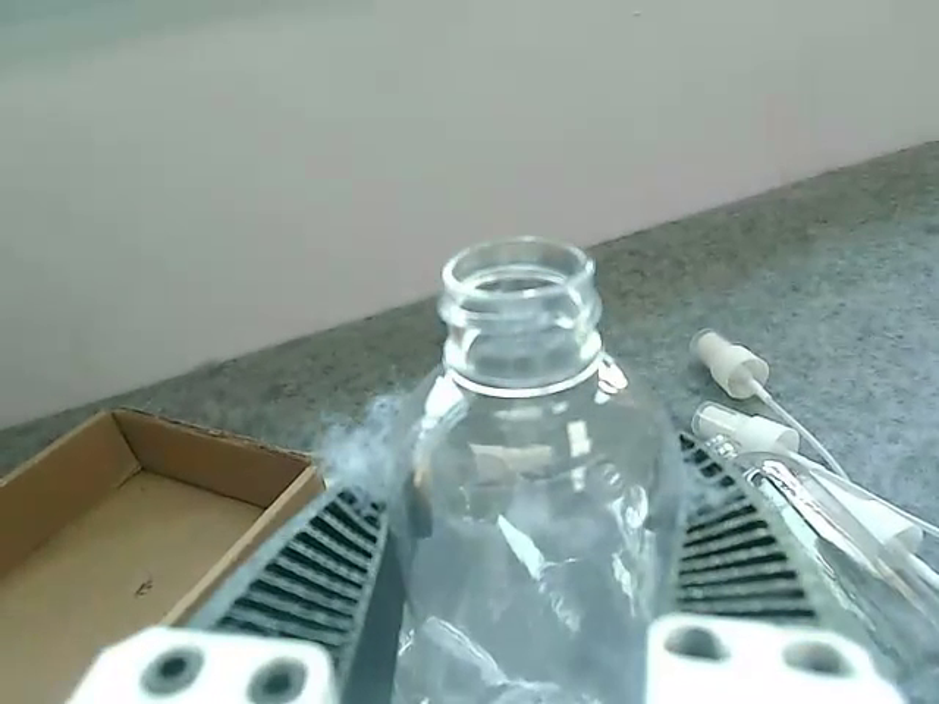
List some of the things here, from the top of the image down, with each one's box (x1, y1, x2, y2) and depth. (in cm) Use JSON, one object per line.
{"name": "white spray nozzle", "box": [691, 330, 769, 399], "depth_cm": 32.2}
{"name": "white spray nozzle", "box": [691, 402, 800, 453], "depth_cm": 27.8}
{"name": "brown cardboard box", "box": [0, 409, 323, 704], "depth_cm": 32.9}

